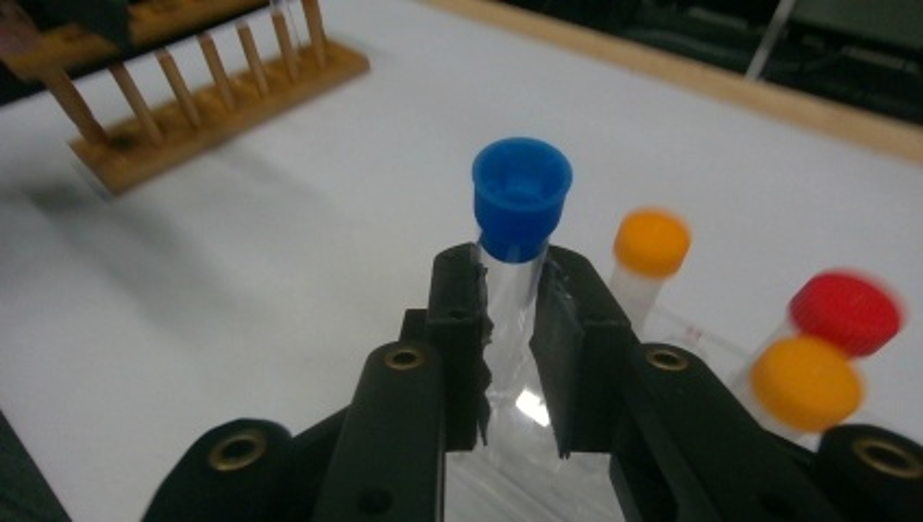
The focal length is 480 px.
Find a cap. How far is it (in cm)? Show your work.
Position in the image: (521, 170)
Edge pixels: (475, 200), (562, 200)
Span in the image = 562 − 475 = 87 px
Physical span ≈ 1.2 cm
Depth = focal length × physical span / span in the image = 480 × 1.2 / 87 = 6.6 cm
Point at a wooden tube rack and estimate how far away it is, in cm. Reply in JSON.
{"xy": [129, 148], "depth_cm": 34.6}
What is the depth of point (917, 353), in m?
0.247
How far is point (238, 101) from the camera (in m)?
0.385
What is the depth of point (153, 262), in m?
0.293
